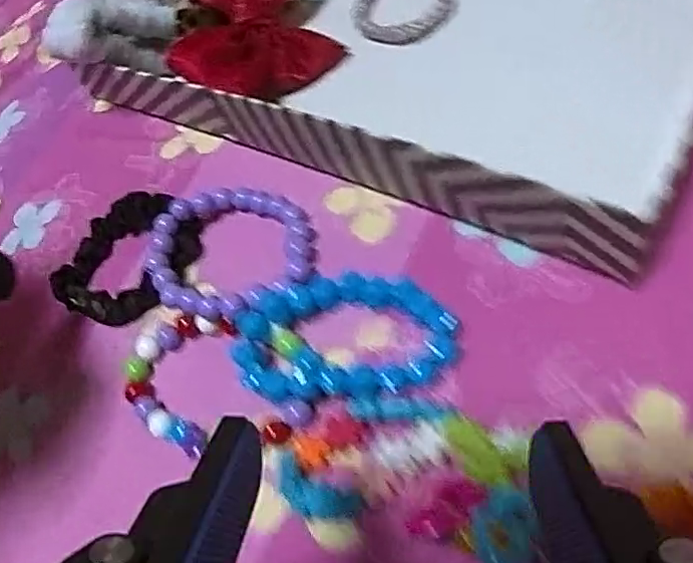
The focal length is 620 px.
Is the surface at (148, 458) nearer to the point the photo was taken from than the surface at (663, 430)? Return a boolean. False
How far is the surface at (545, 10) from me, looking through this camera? 26.8cm.
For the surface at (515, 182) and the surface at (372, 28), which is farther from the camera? The surface at (372, 28).
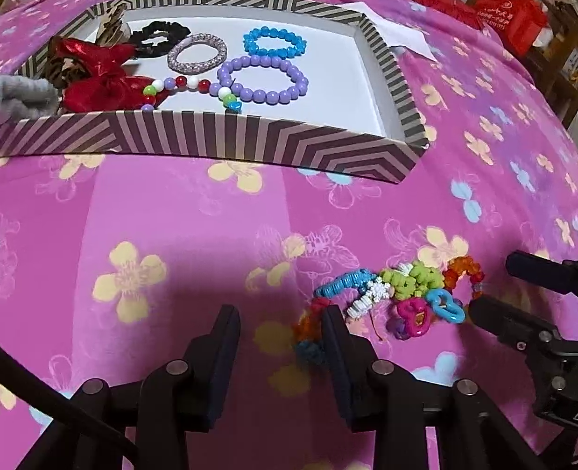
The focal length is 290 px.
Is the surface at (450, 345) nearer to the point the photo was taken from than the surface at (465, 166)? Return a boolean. True
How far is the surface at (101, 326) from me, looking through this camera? 11.2cm.
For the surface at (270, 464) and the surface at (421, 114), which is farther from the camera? The surface at (421, 114).
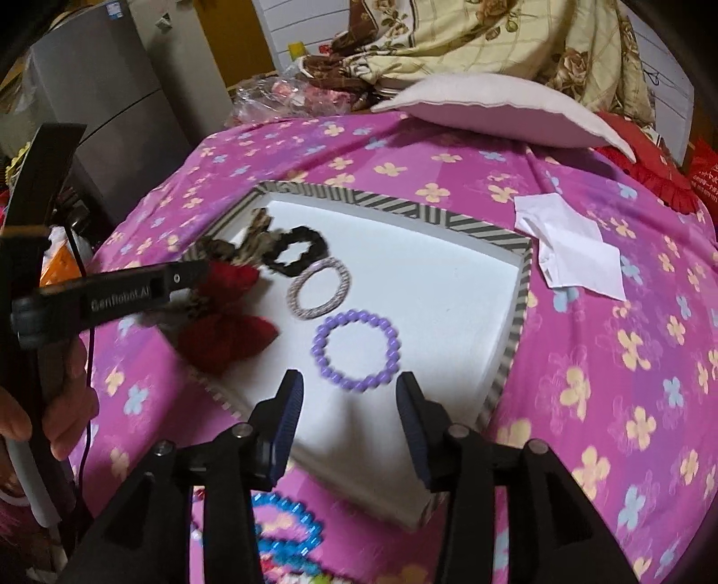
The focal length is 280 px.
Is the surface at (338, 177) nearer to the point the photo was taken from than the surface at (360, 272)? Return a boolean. False
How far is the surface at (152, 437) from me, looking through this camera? 19.4cm.
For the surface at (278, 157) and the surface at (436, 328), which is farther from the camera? The surface at (278, 157).
